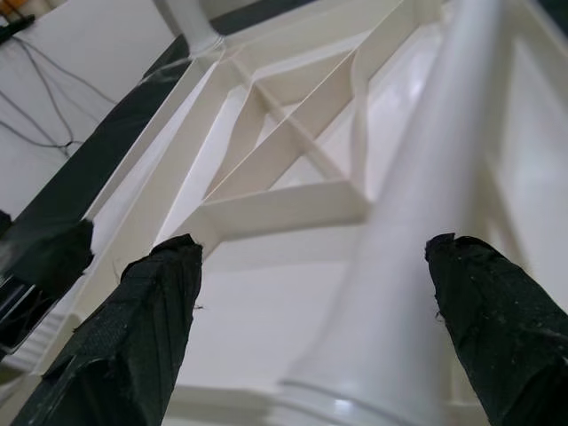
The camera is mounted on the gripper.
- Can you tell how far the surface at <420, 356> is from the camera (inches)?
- 3.9 inches.
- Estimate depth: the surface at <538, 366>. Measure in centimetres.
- Roughly 6.0 centimetres from the viewpoint.
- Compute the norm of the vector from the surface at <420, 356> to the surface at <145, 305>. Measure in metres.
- Just about 0.075 metres.
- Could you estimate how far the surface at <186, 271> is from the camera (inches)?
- Estimated at 3.6 inches.
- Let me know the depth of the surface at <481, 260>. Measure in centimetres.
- Maybe 8.1 centimetres.
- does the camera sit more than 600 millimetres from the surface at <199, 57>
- No
